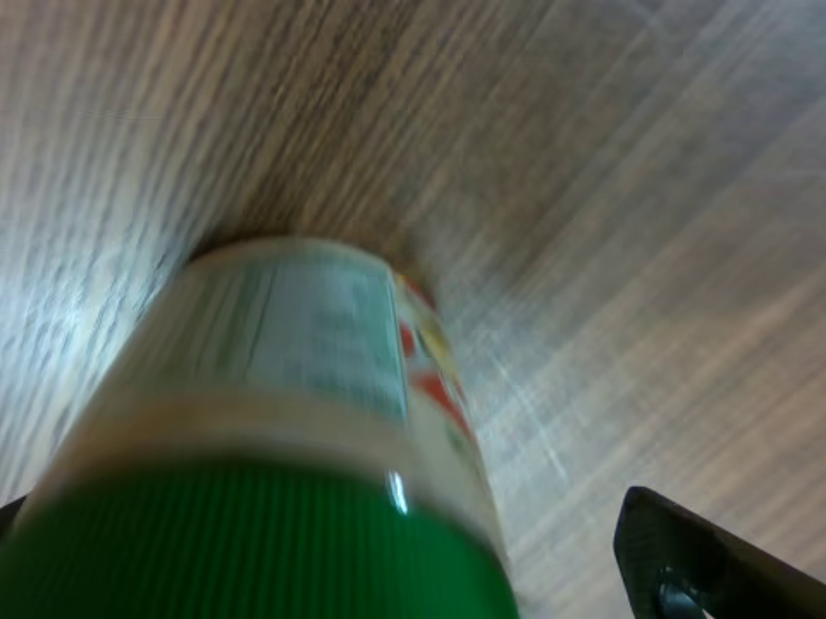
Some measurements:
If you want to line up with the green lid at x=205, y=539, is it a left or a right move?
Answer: Pretty sure it's left.
